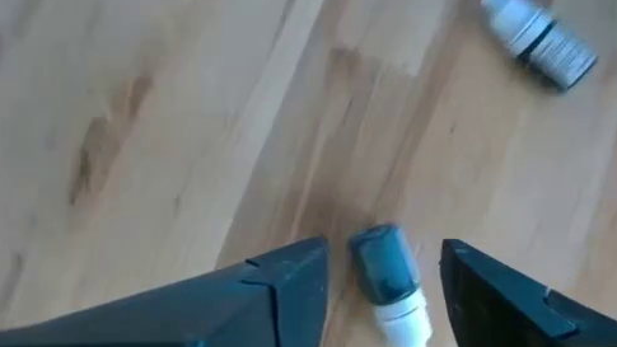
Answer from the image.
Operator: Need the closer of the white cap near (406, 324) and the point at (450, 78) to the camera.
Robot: The white cap near (406, 324).
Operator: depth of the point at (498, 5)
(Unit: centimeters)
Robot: 15.2 cm.
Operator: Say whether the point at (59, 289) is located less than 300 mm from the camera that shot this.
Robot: Yes.
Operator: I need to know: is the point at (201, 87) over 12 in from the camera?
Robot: No.
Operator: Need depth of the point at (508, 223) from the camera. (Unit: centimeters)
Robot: 15.3 cm.
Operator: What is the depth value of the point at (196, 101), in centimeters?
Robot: 15.1 cm.
